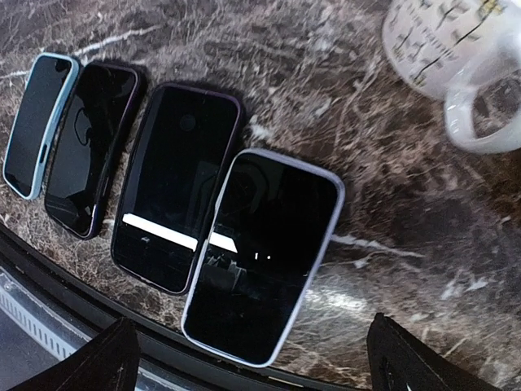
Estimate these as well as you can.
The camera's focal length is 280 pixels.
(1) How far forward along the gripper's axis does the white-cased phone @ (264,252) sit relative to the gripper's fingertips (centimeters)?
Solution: ~8.2 cm
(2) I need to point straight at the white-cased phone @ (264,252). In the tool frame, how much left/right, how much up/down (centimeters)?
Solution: right 0.7 cm, then down 2.2 cm
